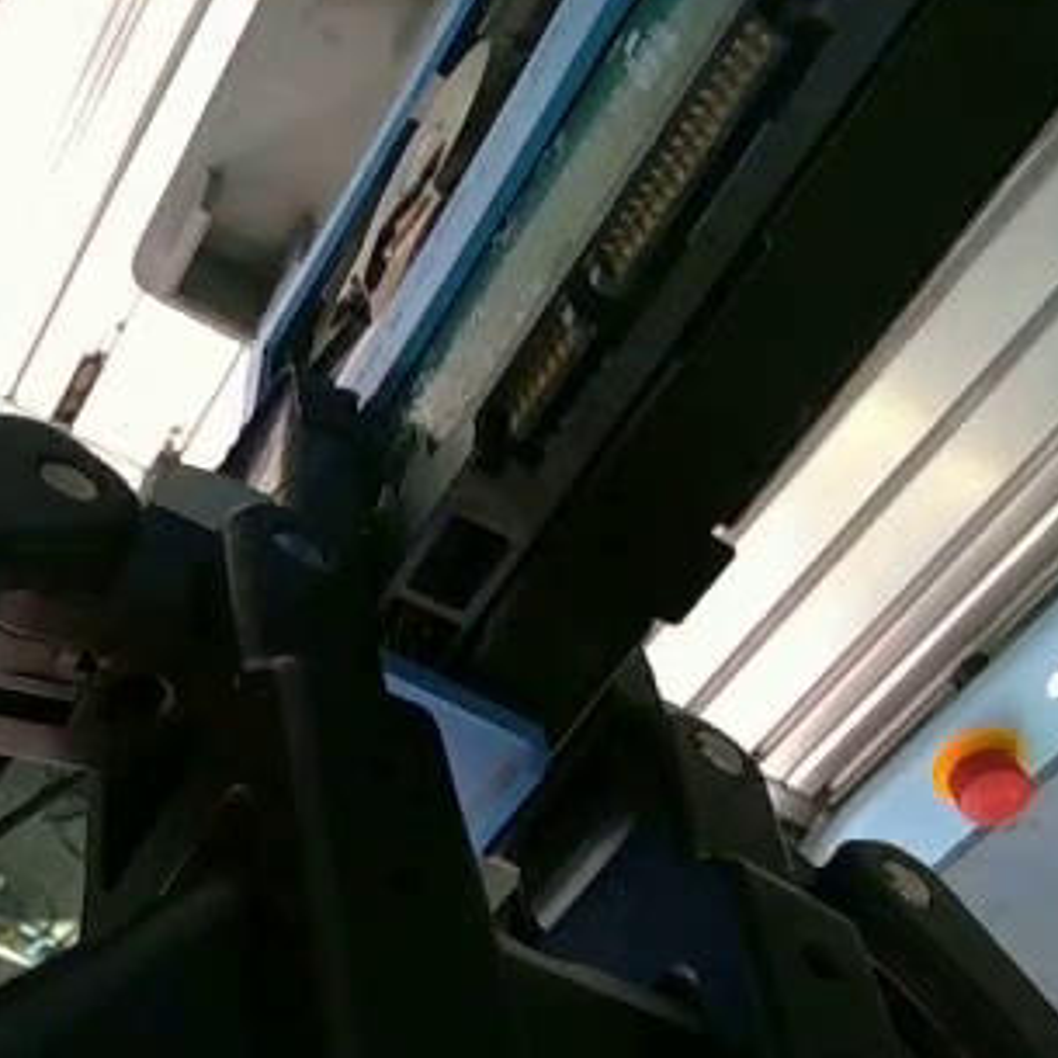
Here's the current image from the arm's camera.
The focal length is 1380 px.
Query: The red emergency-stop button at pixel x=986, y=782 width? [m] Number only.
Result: 0.032
